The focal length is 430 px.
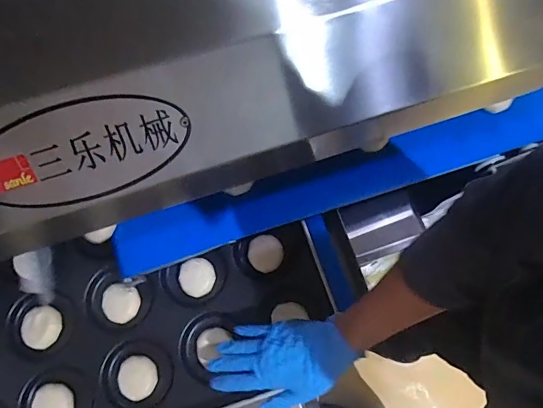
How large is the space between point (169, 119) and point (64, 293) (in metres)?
0.390

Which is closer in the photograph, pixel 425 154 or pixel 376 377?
pixel 425 154

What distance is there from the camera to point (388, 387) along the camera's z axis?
117.2 centimetres

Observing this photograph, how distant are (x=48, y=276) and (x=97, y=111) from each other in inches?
12.93

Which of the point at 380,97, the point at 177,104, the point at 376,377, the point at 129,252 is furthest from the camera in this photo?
the point at 376,377

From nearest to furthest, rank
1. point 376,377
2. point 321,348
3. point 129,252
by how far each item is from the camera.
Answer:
point 321,348 → point 129,252 → point 376,377

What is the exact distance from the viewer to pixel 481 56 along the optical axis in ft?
1.430

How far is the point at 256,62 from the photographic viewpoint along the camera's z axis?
395mm

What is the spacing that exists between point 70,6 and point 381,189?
1.564ft

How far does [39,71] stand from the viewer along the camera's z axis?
1.823 feet

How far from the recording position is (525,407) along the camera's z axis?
43.0 cm

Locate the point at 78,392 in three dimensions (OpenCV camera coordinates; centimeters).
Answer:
(-27.5, 26.8, 61.4)

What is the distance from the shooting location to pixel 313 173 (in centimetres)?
63.2

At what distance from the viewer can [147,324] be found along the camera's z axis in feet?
2.105

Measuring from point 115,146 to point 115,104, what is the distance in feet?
0.126

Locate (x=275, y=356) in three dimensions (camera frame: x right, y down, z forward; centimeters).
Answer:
(0.5, 18.8, 53.3)

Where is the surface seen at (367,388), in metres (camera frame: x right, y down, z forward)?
(0.278, 0.536, 1.251)

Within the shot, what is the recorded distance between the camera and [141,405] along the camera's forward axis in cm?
60.7

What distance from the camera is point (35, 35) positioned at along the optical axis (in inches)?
20.79

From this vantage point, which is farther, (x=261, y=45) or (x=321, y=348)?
(x=321, y=348)

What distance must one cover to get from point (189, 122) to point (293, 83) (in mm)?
106

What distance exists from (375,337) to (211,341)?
250 millimetres

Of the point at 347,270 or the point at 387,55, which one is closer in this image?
the point at 387,55
